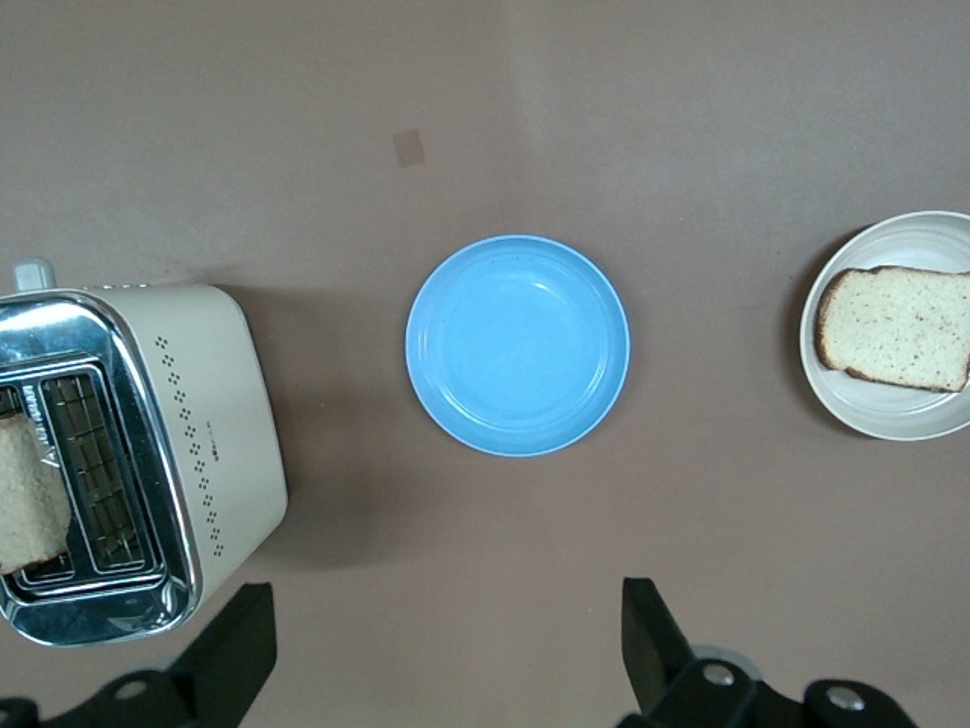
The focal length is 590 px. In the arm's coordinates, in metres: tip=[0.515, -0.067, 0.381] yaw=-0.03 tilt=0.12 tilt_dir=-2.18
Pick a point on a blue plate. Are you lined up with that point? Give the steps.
Blue plate: at (517, 342)
Where the gripper would land: (505, 360)
Error right in the image ≈ 0.010 m
Error up in the image ≈ 0.017 m
Image right, in the arm's axes = (cos(yaw), sin(yaw)) = (cos(-0.03), sin(-0.03)) = (1.000, -0.030)
Image up, in the arm's axes = (-sin(yaw), cos(yaw)) = (0.030, 1.000)
Move = error right × image right + error up × image up = 0.010 × (1.000, -0.030) + 0.017 × (0.030, 1.000) = (0.011, 0.017) m
Goal = tip + move = (0.515, -0.067) + (0.011, 0.017) = (0.526, -0.050) m
Length of the move = √(0.011² + 0.017²) = 0.02025 m
Lined up (within 0.02 m)? 0.02025 ≥ 0.02, so no
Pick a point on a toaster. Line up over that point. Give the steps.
Toaster: at (137, 379)
Where the gripper would land: (505, 360)
Error right in the image ≈ -0.235 m
Error up in the image ≈ 0.018 m (measured parallel to the ground, though from here the point appears below the landing spot)
Image right, in the arm's axes = (cos(yaw), sin(yaw)) = (cos(-0.03), sin(-0.03)) = (1.000, -0.030)
Image up, in the arm's axes = (-sin(yaw), cos(yaw)) = (0.030, 1.000)
Move = error right × image right + error up × image up = -0.235 × (1.000, -0.030) + 0.018 × (0.030, 1.000) = (-0.234, 0.025) m
Goal = tip + move = (0.515, -0.067) + (-0.234, 0.025) = (0.281, -0.042) m
Length of the move = √((-0.234)² + 0.025²) = 0.235 m
Lined up before moving (within 0.02 m)? 0.235 ≥ 0.02, so no
